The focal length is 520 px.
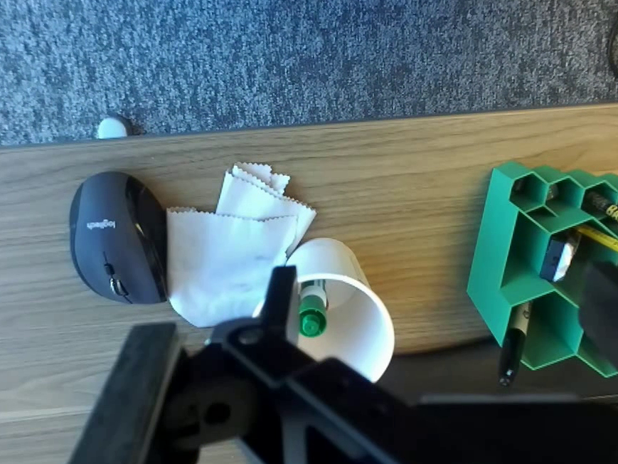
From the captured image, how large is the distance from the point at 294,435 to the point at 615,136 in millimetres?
381

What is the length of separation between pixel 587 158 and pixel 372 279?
19.1cm

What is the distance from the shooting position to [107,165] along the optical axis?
0.403 metres

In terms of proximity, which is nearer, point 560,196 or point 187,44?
point 560,196

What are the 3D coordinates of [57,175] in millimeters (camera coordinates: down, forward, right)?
(-43, 407, -188)

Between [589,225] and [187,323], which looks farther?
[187,323]

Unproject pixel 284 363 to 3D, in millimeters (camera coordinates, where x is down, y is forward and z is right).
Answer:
(26, 104, -5)

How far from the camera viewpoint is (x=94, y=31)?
1.089 metres

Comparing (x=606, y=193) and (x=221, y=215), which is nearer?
(x=606, y=193)

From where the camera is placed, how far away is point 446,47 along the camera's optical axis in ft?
3.480

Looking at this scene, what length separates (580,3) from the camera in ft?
3.343

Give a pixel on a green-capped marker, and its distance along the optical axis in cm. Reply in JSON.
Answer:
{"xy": [313, 314], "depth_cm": 29.9}

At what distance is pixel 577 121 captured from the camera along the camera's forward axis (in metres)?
0.374

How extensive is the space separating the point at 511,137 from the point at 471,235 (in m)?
0.081

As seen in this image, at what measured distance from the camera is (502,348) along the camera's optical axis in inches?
13.23

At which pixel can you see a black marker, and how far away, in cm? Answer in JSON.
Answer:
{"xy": [512, 350], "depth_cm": 32.9}

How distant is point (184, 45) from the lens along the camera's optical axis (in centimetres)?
109.2

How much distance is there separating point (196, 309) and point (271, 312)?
0.315 m

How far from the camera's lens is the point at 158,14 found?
1.075 m
